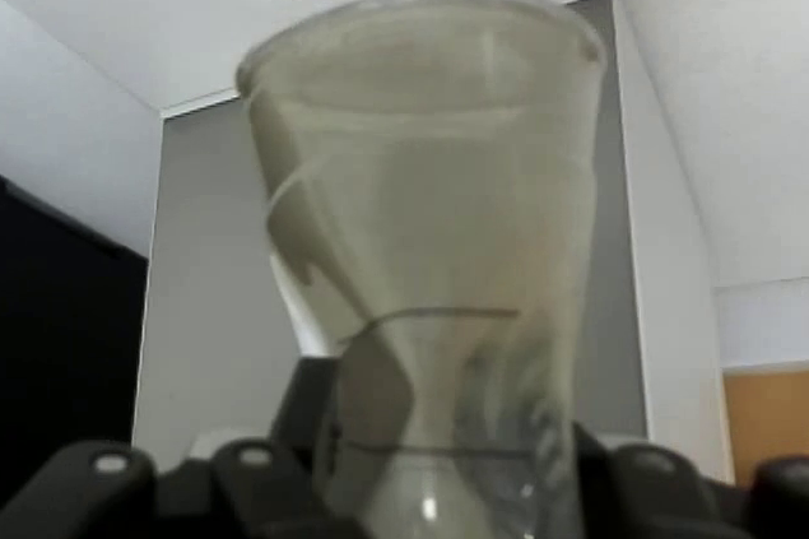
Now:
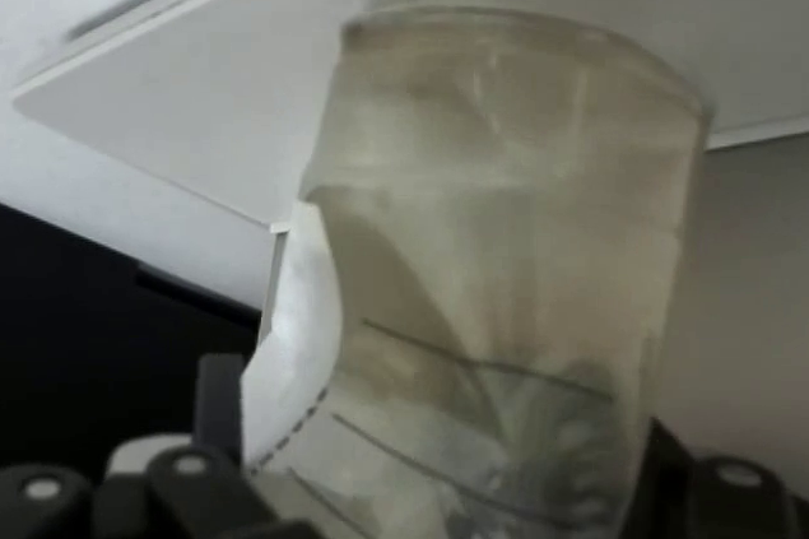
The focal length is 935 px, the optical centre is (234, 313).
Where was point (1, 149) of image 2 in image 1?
out of view
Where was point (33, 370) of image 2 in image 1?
out of view
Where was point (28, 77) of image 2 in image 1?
out of view
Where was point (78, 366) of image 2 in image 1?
out of view
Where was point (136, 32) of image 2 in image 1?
out of view
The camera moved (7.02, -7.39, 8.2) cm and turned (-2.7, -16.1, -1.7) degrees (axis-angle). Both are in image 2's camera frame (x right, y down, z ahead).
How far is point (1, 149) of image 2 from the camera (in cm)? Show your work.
Same point in image 1: out of view, so can't triangulate
Depth by eye ≈ 33.5 cm
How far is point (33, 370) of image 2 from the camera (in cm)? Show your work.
Same point in image 1: out of view, so can't triangulate
Depth by eye ≈ 40.0 cm
